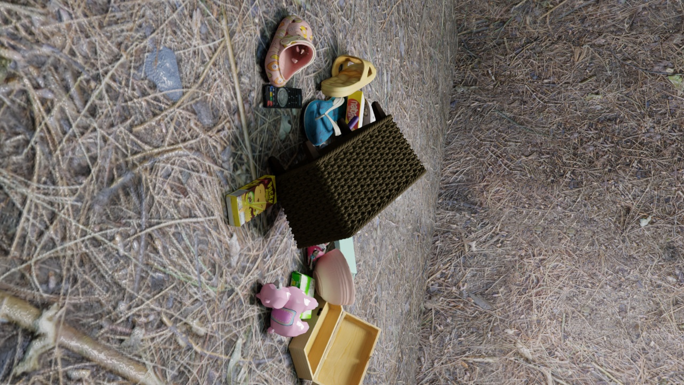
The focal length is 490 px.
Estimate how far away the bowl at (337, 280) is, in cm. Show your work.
Endpoints: (334, 249), (334, 305)
Real size ~ 14.5 cm
Apparent size = 305 - 249 = 56 px
Depth = focal length * real size / apparent size = 490 * 14.5 / 56 = 126.9 cm
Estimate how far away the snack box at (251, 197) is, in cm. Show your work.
Endpoints: (227, 213), (275, 188)
Real size ~ 10.8 cm
Apparent size = sqrt((275 - 227)**2 + (213 - 188)**2) = 54 px
Depth = focal length * real size / apparent size = 490 * 10.8 / 54 = 98.0 cm
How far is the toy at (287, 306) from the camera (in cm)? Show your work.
Endpoints: (261, 303), (318, 303)
Real size ~ 12.4 cm
Apparent size = 318 - 261 = 57 px
Depth = focal length * real size / apparent size = 490 * 12.4 / 57 = 106.6 cm
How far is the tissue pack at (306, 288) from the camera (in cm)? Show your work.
Endpoints: (302, 273), (302, 319)
Real size ~ 11.3 cm
Apparent size = 319 - 273 = 46 px
Depth = focal length * real size / apparent size = 490 * 11.3 / 46 = 120.4 cm
